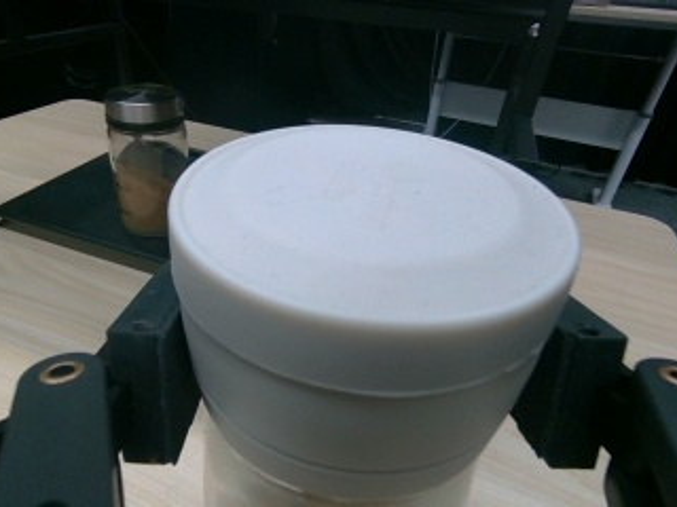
what depth is the spice jar at (144, 159) at
=> around 35.6 centimetres
Say the depth of the spot at pixel (22, 89).
=> around 139.7 centimetres
Between the spot at pixel (551, 91) and the spot at pixel (252, 410), what's closest to the camera?
=> the spot at pixel (252, 410)
Give me the range from the camera to the spot at pixel (419, 459).
=> around 6.8 centimetres
Where along the depth axis is the spot at pixel (422, 81), counting from the camera?
=> around 237.8 centimetres
Which has more distance from the camera: the spot at pixel (587, 163) or the spot at pixel (377, 140)?
=> the spot at pixel (587, 163)
Give the 3D distance separating the spot at pixel (551, 91) and the spice jar at (144, 159).
=> around 194.2 centimetres
Say how far the spot at pixel (422, 81) is from the spot at pixel (419, 459).
=> around 251.6 centimetres
